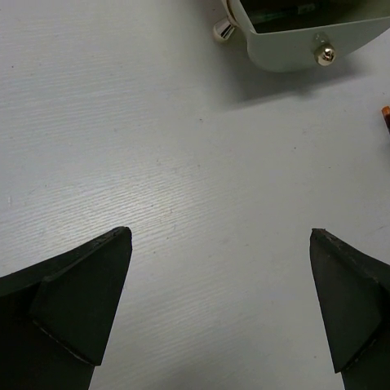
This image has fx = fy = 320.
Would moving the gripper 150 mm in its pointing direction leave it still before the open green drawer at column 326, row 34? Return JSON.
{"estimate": true}
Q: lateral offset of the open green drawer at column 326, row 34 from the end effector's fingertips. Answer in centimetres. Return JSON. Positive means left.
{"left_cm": -10.3}
